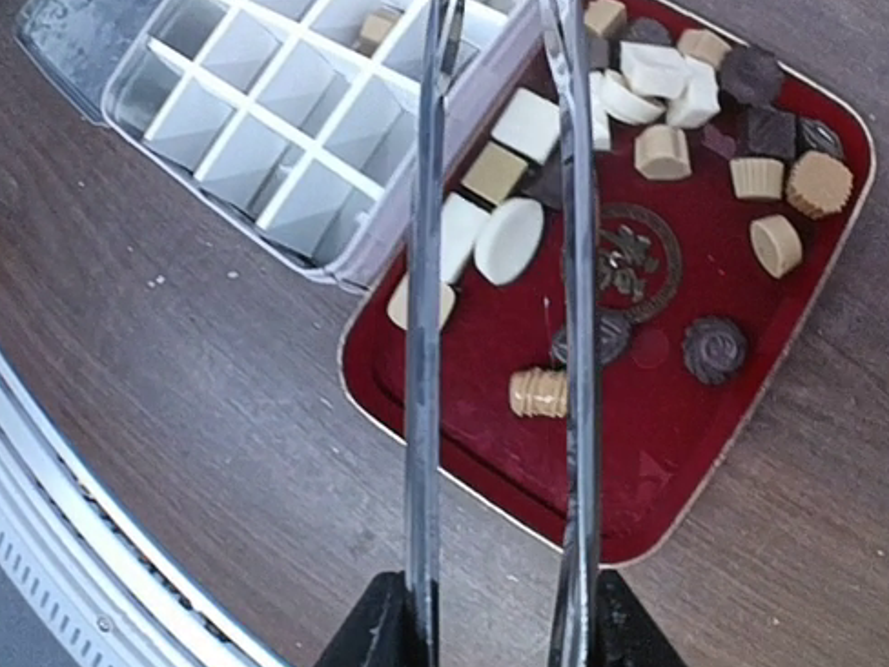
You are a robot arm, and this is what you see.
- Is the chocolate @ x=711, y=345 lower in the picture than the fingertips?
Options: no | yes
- no
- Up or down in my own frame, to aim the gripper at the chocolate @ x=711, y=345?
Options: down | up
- down
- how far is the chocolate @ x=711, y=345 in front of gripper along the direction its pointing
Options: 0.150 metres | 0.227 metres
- 0.150 metres
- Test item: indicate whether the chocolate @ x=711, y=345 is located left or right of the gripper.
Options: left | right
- right
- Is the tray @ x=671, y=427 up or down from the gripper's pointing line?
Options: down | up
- down
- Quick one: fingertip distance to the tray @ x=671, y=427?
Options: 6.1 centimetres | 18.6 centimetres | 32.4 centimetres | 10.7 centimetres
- 18.6 centimetres
